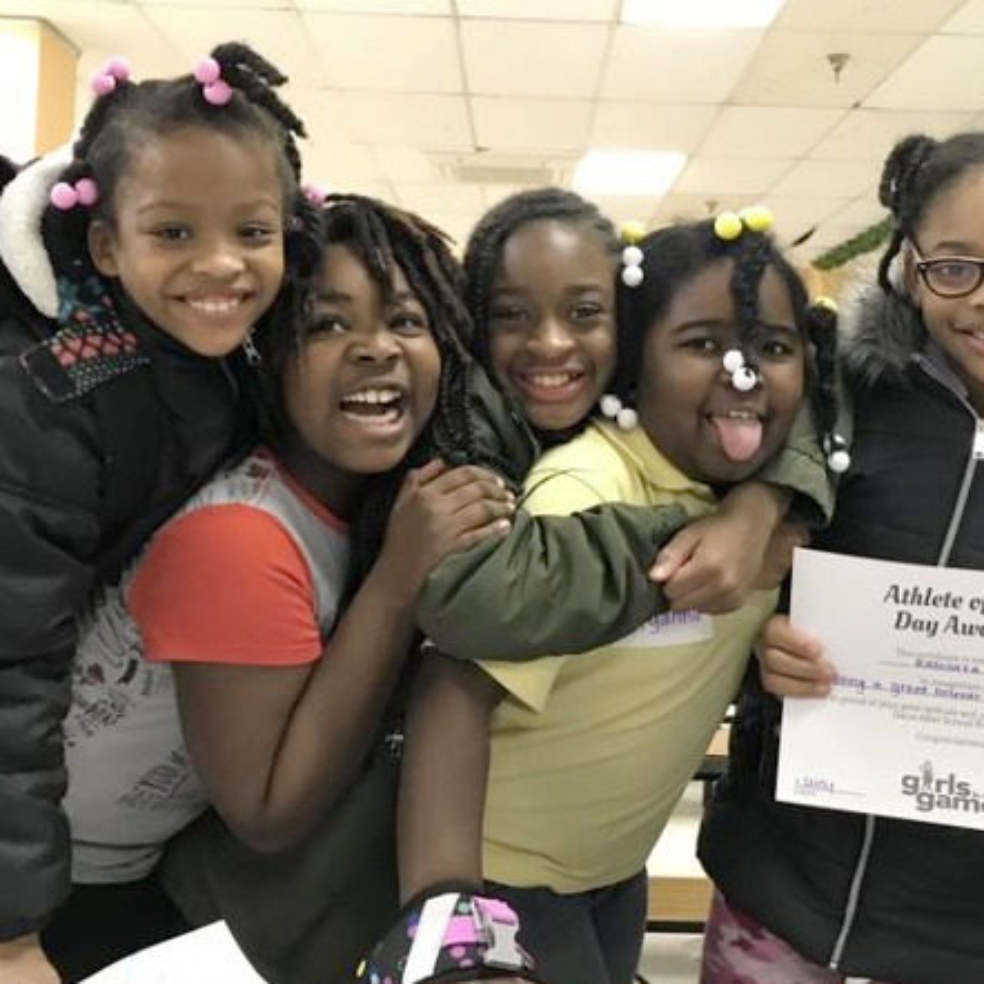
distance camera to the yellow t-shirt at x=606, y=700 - 1.20m
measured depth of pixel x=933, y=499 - 1.26m
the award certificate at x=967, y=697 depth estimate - 1.24m
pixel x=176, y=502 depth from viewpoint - 1.15m
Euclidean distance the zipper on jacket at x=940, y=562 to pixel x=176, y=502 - 0.60m
